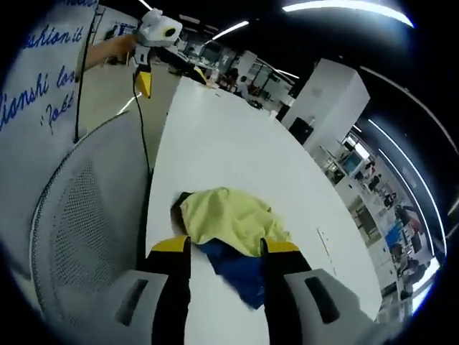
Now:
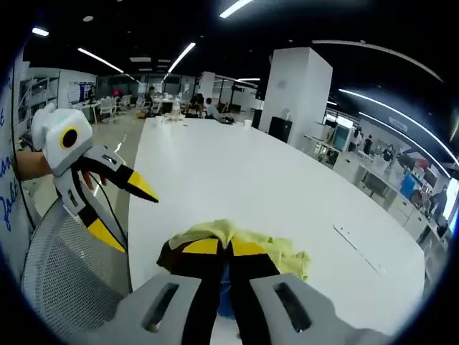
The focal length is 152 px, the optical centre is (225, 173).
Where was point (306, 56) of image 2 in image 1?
[350, 77]
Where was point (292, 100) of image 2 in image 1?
[321, 110]
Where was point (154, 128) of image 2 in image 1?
[190, 87]
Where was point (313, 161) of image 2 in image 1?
[320, 172]
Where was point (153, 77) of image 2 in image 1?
[195, 39]
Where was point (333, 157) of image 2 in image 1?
[339, 177]
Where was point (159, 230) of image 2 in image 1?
[181, 175]
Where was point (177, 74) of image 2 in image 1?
[220, 43]
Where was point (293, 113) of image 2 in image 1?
[318, 122]
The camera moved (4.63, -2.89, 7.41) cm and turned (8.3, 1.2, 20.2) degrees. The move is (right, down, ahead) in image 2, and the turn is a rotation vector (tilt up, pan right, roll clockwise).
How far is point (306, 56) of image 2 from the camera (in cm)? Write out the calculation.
In image 1: (350, 77)
Lens distortion: too large to triangulate
Depth ≈ 194.7 cm
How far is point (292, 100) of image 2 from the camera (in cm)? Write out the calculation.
In image 1: (321, 110)
Lens distortion: too large to triangulate
Depth ≈ 249.7 cm
